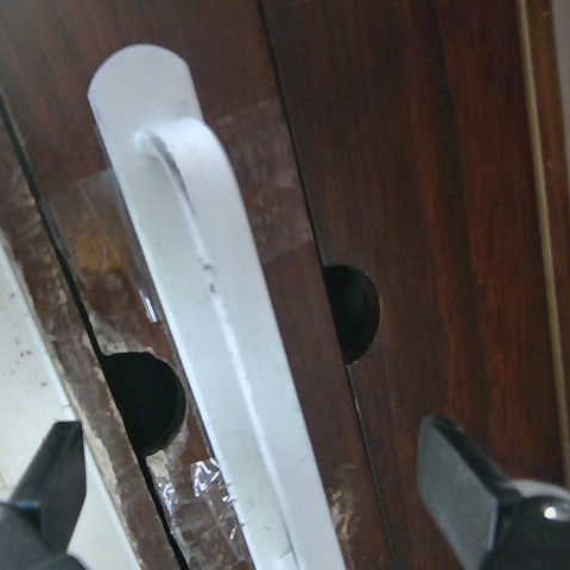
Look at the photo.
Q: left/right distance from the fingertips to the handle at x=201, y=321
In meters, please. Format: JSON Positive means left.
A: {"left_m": 0.014}
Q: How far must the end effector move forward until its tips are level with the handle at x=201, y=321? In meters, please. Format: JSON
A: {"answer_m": 0.011}
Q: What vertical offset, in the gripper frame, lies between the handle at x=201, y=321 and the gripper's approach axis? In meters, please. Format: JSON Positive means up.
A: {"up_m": 0.026}
